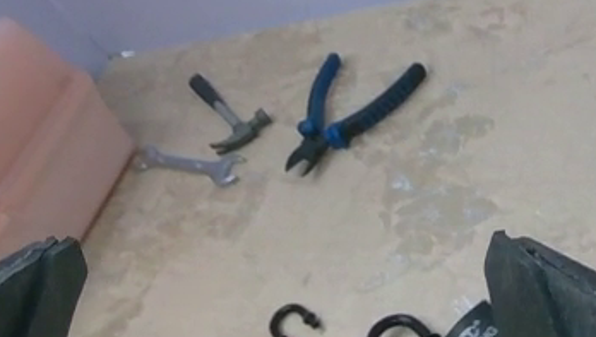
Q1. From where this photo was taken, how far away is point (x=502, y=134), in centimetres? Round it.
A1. 59 cm

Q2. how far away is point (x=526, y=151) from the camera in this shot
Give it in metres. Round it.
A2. 0.56 m

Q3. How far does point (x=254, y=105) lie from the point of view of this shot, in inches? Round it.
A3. 31 in

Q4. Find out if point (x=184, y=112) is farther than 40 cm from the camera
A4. Yes

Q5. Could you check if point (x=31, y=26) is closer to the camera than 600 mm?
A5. No

